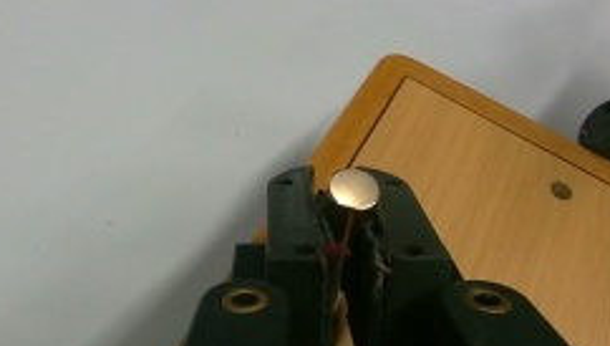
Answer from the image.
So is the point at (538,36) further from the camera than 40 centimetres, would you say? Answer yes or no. No.
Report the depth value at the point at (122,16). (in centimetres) Depth: 22.4 centimetres.
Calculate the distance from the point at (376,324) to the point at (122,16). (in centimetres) My estimate is 18.9 centimetres.
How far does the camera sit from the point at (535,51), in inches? That's 10.6 inches.
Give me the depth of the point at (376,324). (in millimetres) The point at (376,324) sits about 78 millimetres away.
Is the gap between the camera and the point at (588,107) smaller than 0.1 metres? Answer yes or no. No.
